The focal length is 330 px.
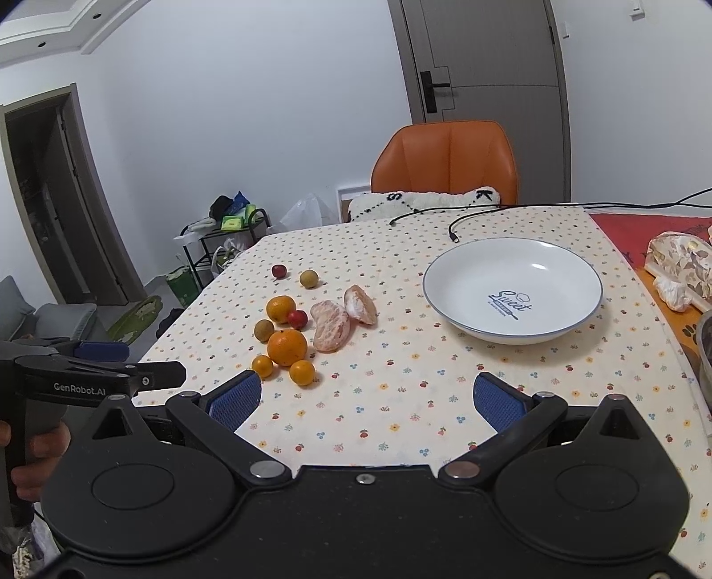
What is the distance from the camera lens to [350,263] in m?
0.527

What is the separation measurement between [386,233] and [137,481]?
0.590m

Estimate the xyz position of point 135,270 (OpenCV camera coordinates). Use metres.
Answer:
(-1.962, -0.207, 2.334)

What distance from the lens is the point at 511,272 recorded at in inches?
15.68

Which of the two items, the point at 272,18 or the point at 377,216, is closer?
the point at 377,216

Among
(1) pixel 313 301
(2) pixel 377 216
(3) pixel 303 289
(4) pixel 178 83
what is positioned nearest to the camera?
(1) pixel 313 301

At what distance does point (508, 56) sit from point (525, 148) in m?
0.528

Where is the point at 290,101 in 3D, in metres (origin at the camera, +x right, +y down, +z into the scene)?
(-0.428, -1.098, 1.631)

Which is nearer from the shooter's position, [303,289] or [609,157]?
[303,289]

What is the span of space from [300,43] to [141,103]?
129.2cm

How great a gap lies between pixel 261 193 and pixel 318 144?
494 mm

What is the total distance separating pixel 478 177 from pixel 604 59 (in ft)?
2.859

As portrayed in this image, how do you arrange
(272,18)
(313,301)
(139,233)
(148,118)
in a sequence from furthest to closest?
(139,233), (148,118), (272,18), (313,301)

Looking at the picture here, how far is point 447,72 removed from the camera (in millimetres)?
1401

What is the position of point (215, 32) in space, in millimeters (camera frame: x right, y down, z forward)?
(-924, -1605, 1406)

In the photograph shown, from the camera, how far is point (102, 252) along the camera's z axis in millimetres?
2197

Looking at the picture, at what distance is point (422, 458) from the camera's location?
226 mm

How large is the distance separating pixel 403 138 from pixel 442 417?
95.2cm

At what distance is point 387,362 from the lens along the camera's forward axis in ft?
1.064

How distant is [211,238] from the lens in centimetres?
212.9

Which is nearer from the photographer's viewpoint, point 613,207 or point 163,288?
point 613,207

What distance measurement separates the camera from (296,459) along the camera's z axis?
243mm

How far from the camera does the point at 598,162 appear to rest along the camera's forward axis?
3.786ft
